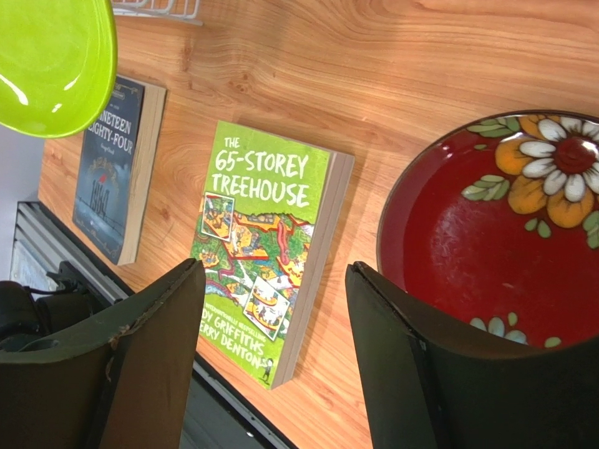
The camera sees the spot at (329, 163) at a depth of 28.0 centimetres.
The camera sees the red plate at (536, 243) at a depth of 22.9 centimetres.
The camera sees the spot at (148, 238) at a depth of 46.3 centimetres.
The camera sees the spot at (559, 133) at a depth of 21.5 centimetres.
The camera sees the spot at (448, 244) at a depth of 25.7 centimetres.
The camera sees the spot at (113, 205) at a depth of 46.9 centimetres.
